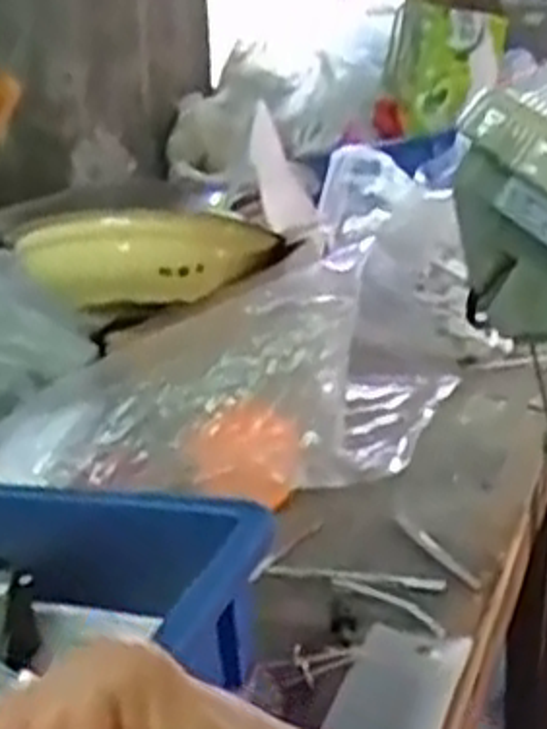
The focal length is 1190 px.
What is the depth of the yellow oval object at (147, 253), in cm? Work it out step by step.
Endpoints: (15, 255), (281, 241)
Physical size: about 19.7 cm
Size in the image = sqrt((281 - 15)^2 + (255 - 241)^2) = 266 px
Depth = focal length * physical size / size in the image = 1190 * 19.7 / 266 = 88.1 cm
